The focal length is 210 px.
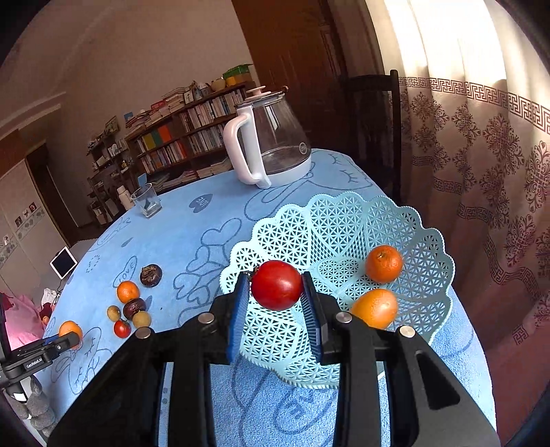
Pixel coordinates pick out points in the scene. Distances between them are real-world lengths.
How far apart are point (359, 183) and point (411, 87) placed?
785mm

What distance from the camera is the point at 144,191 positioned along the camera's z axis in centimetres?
50.0

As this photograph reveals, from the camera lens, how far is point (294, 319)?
0.20 metres

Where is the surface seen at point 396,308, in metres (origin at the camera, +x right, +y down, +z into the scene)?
(0.103, 0.069, 0.145)

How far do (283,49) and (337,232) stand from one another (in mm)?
1942

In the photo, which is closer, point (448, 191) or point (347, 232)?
point (347, 232)

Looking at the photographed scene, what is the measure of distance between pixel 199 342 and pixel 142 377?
0.03 m

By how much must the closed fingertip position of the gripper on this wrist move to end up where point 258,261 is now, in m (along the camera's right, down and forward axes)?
(-0.017, 0.004, 0.108)

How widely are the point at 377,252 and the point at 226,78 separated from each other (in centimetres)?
193.5

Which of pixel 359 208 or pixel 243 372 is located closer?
pixel 243 372

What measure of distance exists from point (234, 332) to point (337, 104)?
2028 mm

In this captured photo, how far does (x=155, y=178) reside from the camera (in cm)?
229.3

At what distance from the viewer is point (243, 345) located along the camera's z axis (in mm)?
140

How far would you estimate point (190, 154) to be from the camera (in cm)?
200.7

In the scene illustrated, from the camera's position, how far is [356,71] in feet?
3.68

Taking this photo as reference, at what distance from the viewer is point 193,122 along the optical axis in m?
1.80

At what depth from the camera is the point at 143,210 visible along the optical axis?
510 mm

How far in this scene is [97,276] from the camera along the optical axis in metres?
0.35

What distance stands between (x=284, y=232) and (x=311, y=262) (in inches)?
1.98

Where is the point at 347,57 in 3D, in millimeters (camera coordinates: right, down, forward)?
(571, -1277, 1157)

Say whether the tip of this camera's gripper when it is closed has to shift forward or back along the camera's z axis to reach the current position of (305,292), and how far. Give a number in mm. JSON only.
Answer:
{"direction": "back", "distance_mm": 29}

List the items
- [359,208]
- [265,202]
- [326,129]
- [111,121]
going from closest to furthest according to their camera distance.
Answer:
[359,208]
[265,202]
[326,129]
[111,121]

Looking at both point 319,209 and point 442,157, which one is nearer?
point 319,209

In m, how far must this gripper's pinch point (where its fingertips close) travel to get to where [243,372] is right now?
0.11

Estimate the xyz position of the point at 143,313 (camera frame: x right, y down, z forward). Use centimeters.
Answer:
(-17.4, 11.8, 22.9)

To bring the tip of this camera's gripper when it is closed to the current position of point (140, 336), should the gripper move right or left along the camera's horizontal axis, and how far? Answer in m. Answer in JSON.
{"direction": "left", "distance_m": 0.052}

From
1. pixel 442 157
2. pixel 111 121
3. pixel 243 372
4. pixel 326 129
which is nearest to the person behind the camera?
pixel 243 372
